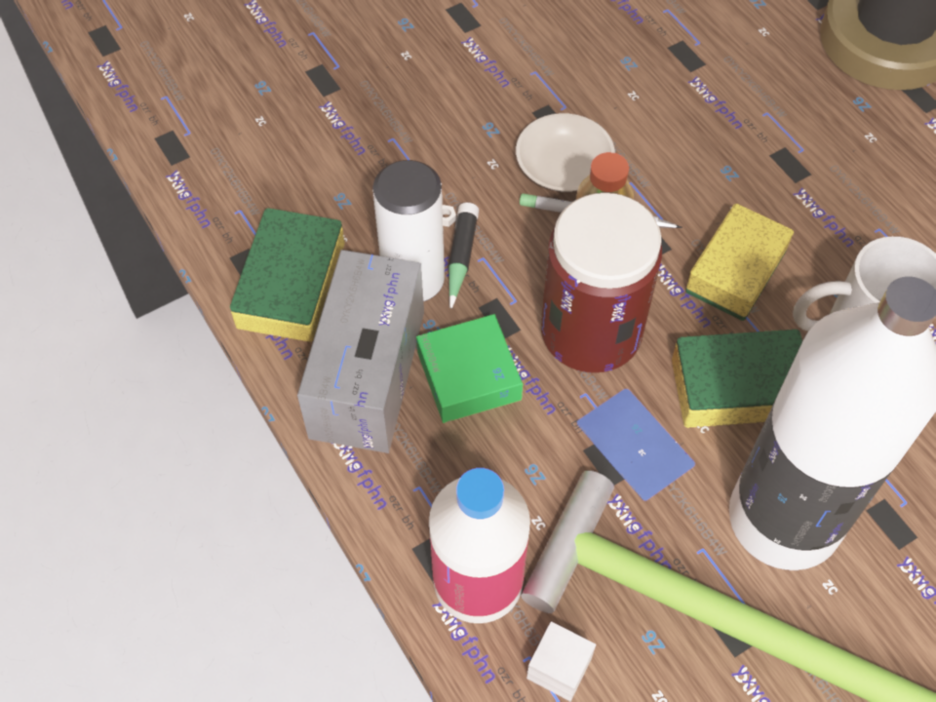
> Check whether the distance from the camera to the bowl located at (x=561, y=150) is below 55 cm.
no
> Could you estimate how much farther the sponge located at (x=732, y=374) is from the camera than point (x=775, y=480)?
13.7 cm
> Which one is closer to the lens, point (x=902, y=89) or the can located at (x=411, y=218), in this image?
the can located at (x=411, y=218)
